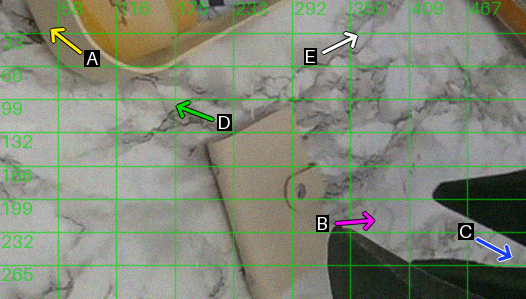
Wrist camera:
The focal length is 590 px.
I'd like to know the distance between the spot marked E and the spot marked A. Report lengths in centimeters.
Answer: 26.9 centimetres
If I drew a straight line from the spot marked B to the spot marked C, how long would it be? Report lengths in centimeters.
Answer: 24.6 centimetres
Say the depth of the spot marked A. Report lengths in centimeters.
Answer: 26.6 centimetres
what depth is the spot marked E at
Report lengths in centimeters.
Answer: 47.4 centimetres
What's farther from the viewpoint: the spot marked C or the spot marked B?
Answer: The spot marked C
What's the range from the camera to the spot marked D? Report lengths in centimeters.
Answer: 34.3 centimetres
